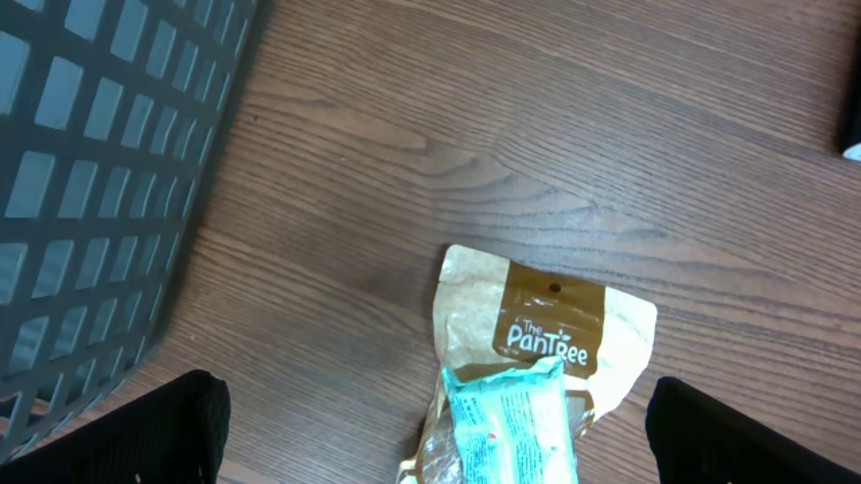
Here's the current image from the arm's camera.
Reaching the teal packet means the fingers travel 4.7 cm right, 13.9 cm down and 12.2 cm forward.
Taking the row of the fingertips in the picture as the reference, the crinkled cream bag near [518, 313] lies above it.
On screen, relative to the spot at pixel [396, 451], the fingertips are higher.
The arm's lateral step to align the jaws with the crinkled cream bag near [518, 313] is 5.6 cm right.
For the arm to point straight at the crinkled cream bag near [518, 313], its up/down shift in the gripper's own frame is 9.4 cm down.
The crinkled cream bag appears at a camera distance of 28.3 cm.
